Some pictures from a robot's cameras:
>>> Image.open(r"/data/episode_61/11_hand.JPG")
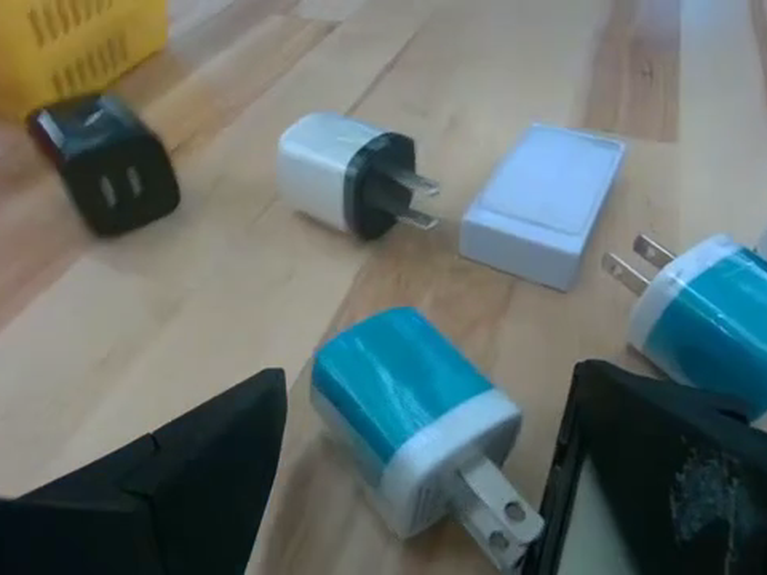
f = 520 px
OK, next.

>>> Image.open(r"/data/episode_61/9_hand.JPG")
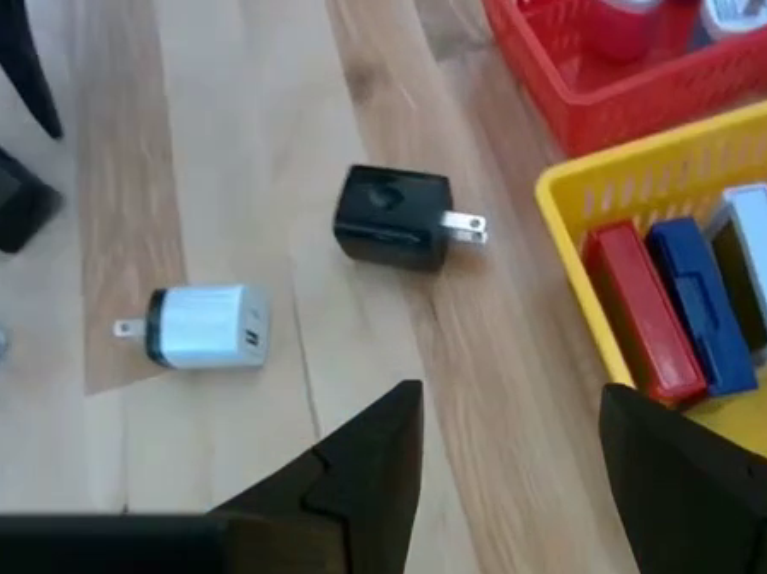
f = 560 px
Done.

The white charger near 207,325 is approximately 3.0 cm in width.
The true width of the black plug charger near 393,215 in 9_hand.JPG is 3.7 cm.
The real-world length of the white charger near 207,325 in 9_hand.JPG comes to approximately 5.6 cm.
